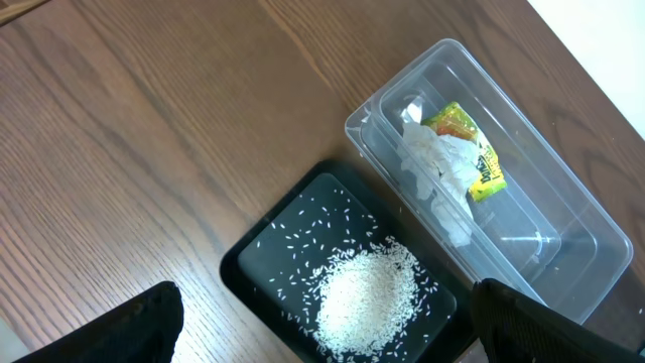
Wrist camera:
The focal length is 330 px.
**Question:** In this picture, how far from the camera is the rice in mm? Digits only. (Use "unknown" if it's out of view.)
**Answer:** 401

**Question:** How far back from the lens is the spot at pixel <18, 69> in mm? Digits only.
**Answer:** 375

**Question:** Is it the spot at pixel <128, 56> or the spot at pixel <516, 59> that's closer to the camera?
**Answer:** spot at pixel <128, 56>

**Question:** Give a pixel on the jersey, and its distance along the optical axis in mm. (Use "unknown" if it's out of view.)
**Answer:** unknown

